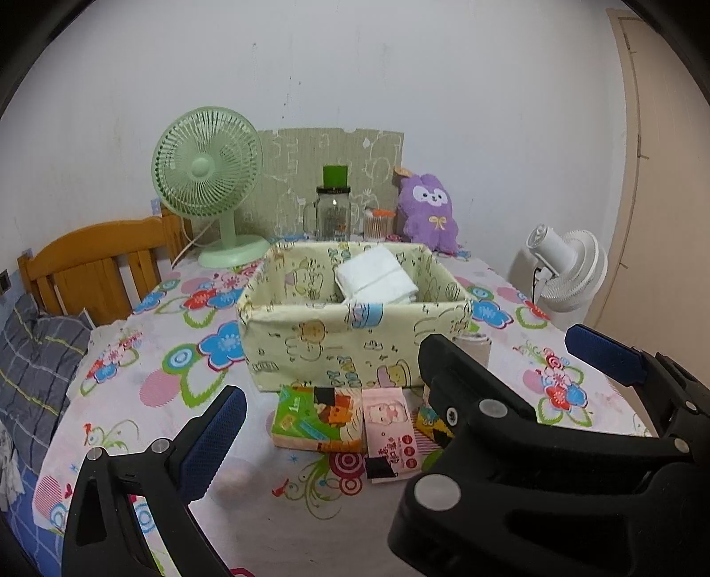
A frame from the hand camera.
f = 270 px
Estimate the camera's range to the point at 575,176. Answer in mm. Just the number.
685

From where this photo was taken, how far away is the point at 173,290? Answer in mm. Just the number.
421

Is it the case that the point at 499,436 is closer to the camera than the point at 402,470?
yes

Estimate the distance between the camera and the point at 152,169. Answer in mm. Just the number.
341

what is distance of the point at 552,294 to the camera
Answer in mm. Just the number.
674

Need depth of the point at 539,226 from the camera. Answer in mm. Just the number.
660

